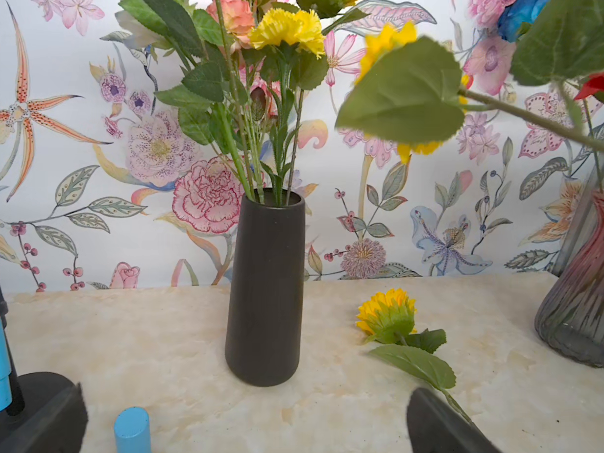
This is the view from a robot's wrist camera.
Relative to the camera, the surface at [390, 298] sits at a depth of 48.9 cm.
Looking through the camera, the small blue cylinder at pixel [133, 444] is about 26.1 cm away.
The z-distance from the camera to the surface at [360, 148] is 59.3 cm.
